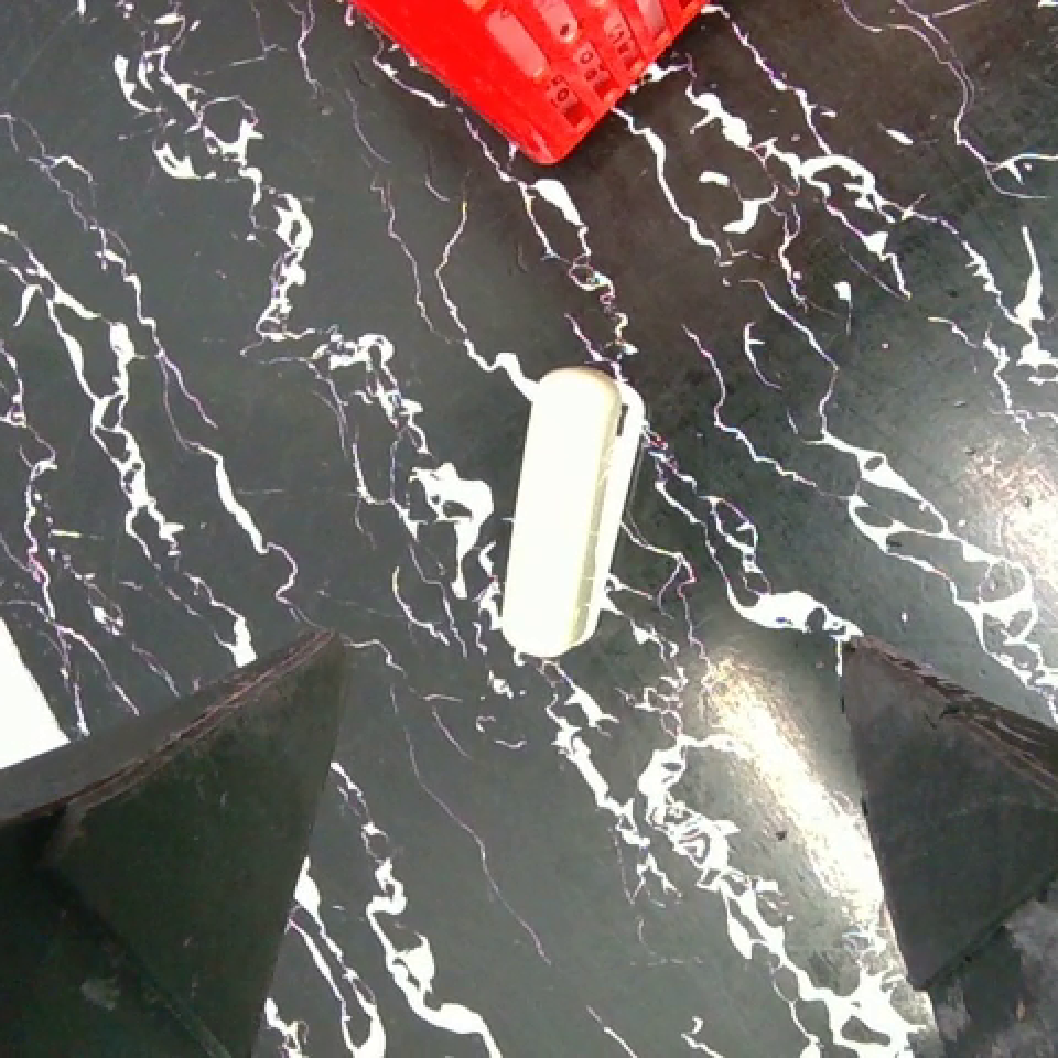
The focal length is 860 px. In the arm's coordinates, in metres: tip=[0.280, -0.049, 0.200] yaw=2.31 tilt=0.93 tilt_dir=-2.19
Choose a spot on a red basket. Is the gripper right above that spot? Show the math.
Red basket: pixel (538, 67)
Spot straight below the gripper: (727, 606)
Offset right in the picture ≈ -0.051 m
Offset up in the picture ≈ 0.177 m
Picture right, in the arm's axes = (cos(yaw), sin(yaw)) = (cos(2.31), sin(2.31)) = (-0.674, 0.739)
Picture up, in the arm's axes = (-sin(yaw), cos(yaw)) = (-0.739, -0.674)
Move = offset right × picture right + offset up × picture up = -0.051 × (-0.674, 0.739) + 0.177 × (-0.739, -0.674) = (-0.096, -0.157) m
New position = tip + move = (0.280, -0.049) + (-0.096, -0.157) = (0.184, -0.206) m
Distance to move = √((-0.096)² + (-0.157)²) = 0.184 m
Lined up (within 0.02 m)? 0.184 ≥ 0.02, so no
